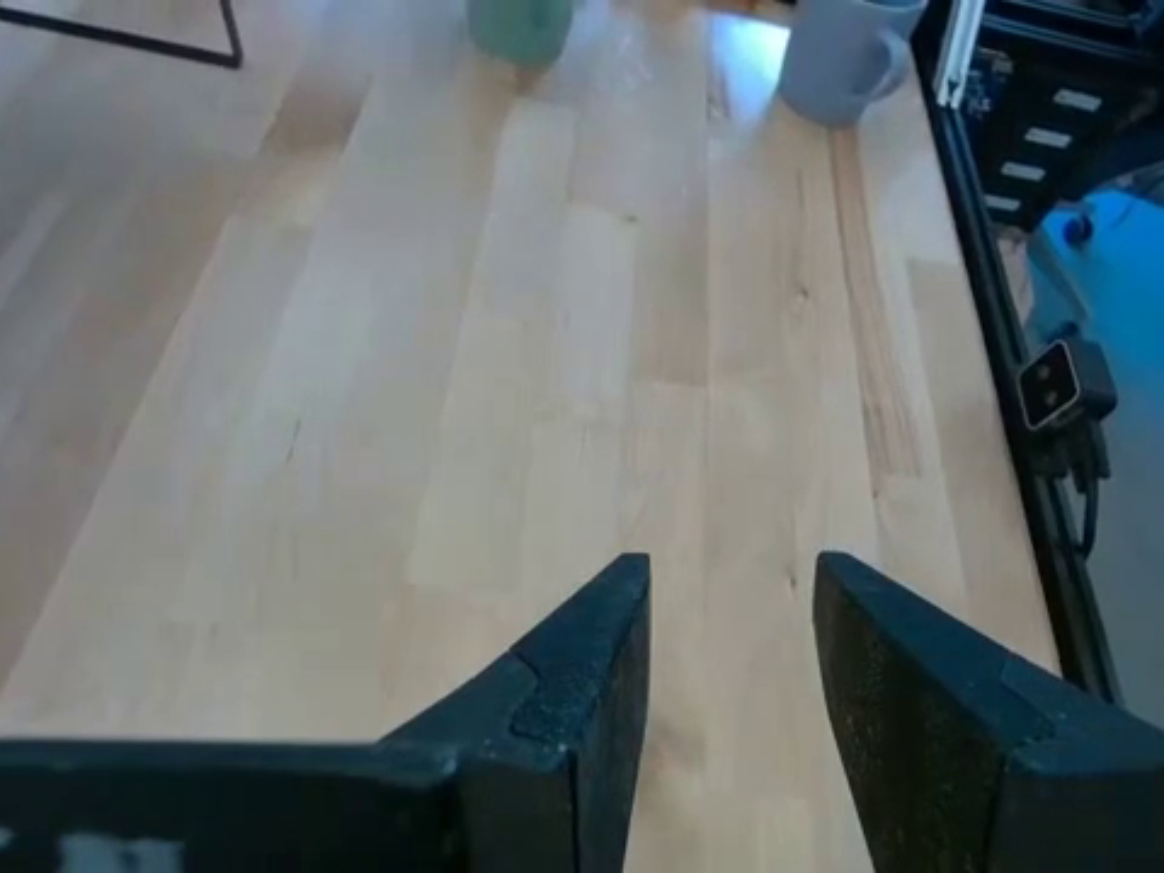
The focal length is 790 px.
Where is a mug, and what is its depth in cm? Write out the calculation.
Position in the image: (847, 52)
Opposite edges: (788, 41), (908, 71)
Apparent span = √((908 - 788)² + (71 - 41)²) = 124 px
Real span ≈ 9.3 cm
Distance from the camera = focal length · real span / apparent span = 790 · 9.3 / 124 = 59.3 cm
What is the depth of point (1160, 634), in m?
1.394
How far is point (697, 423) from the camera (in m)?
0.440
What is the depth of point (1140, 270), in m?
1.957
